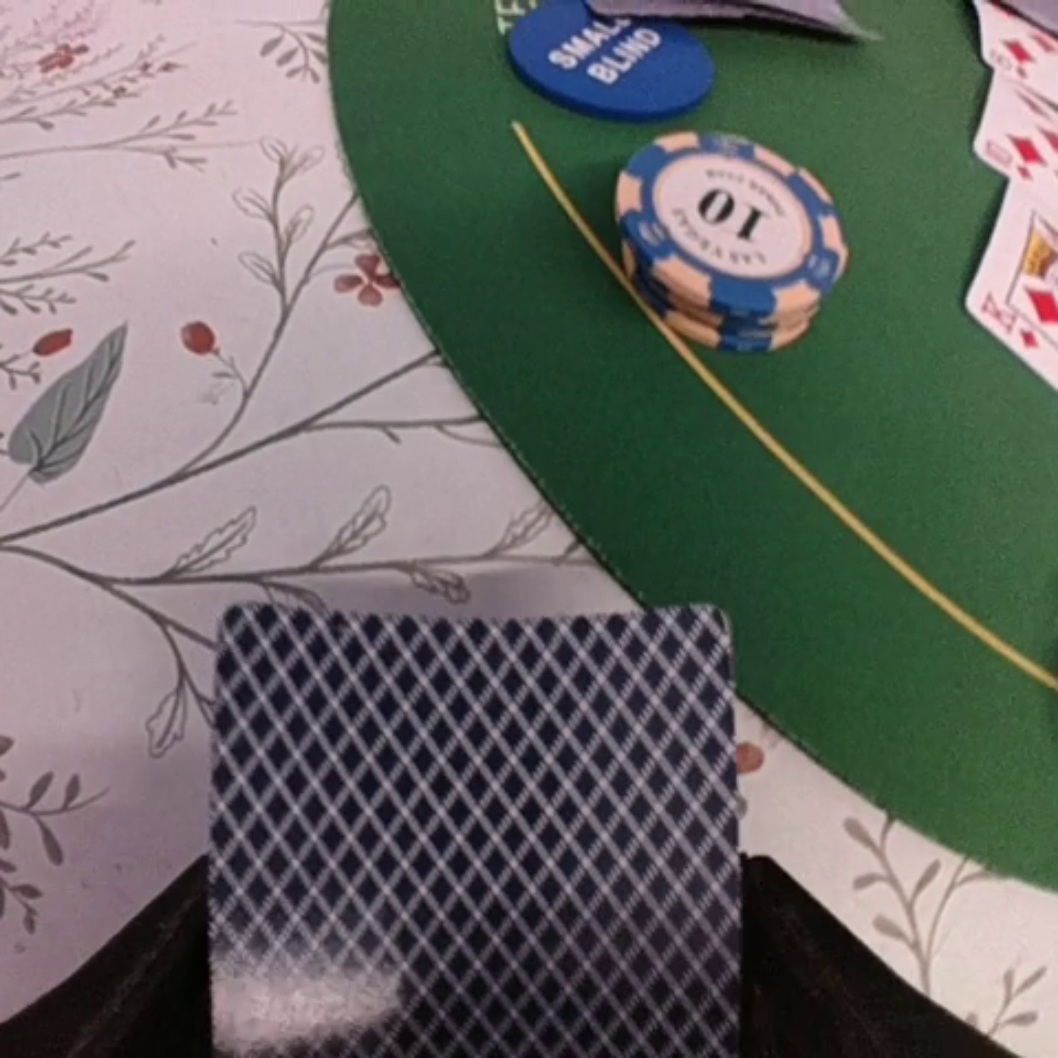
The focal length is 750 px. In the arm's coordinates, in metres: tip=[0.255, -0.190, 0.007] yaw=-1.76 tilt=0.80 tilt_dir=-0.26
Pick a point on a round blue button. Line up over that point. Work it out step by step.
Round blue button: pixel (600, 65)
Spot straight below the gripper: (483, 895)
Gap right in the picture: about 0.027 m
Gap up in the picture: about 0.164 m
Picture right, in the arm's axes = (cos(yaw), sin(yaw)) = (cos(-1.76), sin(-1.76)) = (-0.188, -0.982)
Picture up, in the arm's axes = (-sin(yaw), cos(yaw)) = (0.982, -0.188)
Move = gap right * picture right + gap up * picture up = 0.027 * (-0.188, -0.982) + 0.164 * (0.982, -0.188) = (0.156, -0.057) m
Goal = tip + move = (0.255, -0.190) + (0.156, -0.057) = (0.411, -0.247) m
Distance to move = sqrt(0.156^2 + (-0.057)^2) = 0.166 m
Lined up to begin with (within 0.02 m)? 0.166 >= 0.02, so no
